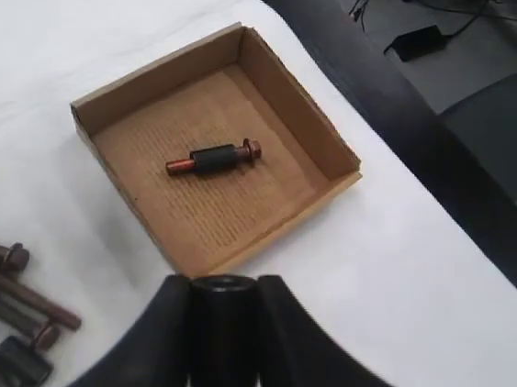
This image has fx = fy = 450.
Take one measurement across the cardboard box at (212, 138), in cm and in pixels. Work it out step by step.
Physical span ≈ 15.4 cm
Opposite edges: (158, 60), (281, 235)
Apparent span = sqrt((281 - 158)^2 + (235 - 60)^2) = 214 px
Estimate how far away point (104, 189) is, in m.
0.33
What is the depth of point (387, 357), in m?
0.33
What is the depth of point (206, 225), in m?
0.34
